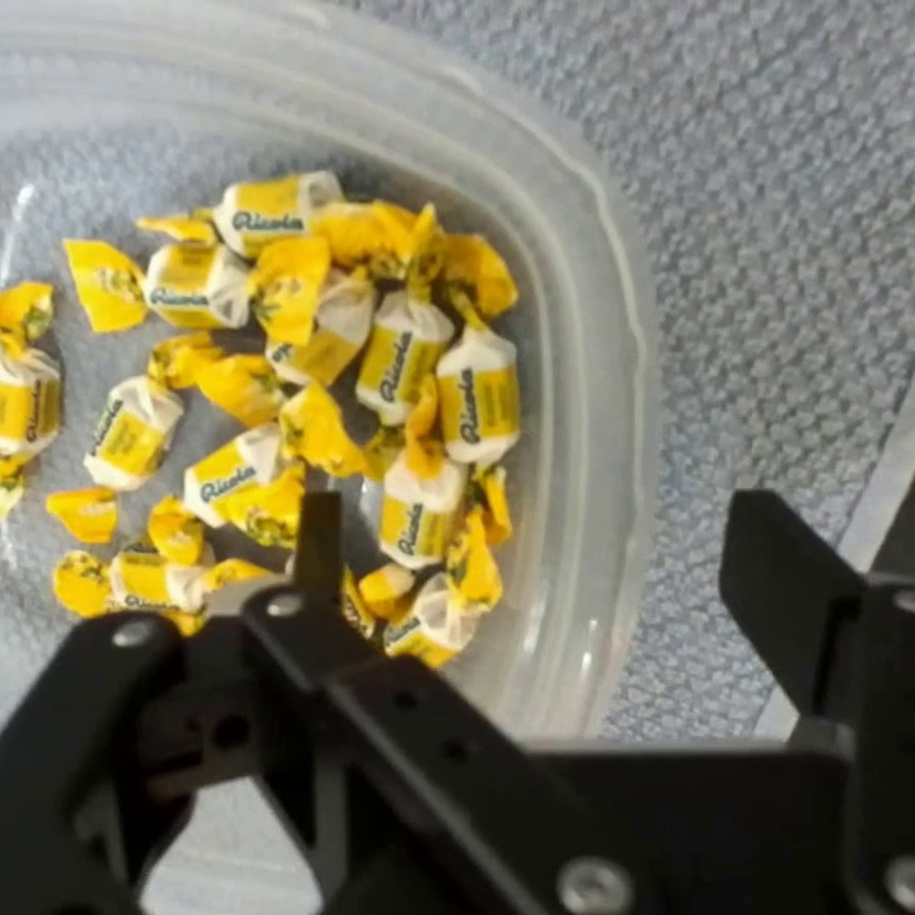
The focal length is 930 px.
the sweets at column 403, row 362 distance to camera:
6.9 inches
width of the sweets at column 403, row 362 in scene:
0.5 inches
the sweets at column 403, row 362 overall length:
0.9 inches
